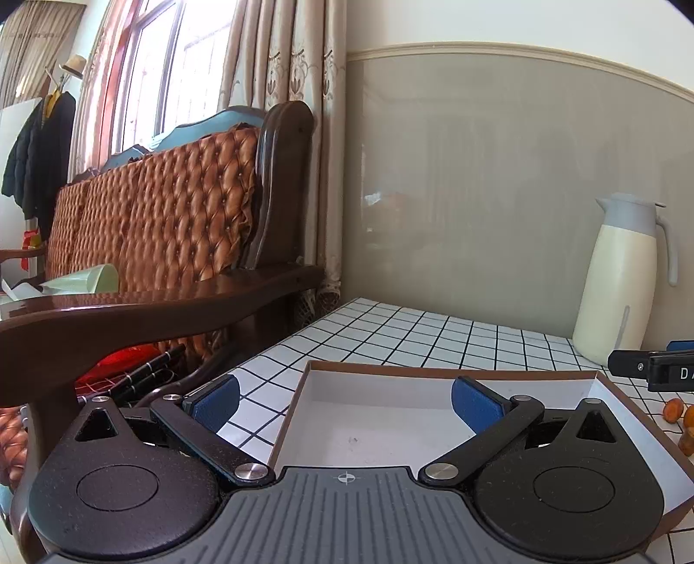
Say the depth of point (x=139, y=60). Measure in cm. The camera is 118.9cm from point (x=139, y=60).
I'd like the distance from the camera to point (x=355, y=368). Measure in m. Roughly 0.299m.
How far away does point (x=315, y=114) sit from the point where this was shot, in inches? Approximately 23.4in.
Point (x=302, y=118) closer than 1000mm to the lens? Yep
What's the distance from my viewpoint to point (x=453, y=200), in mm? Its depth is about 577mm.
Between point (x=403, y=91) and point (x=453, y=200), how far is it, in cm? Around 25.5cm, point to point.
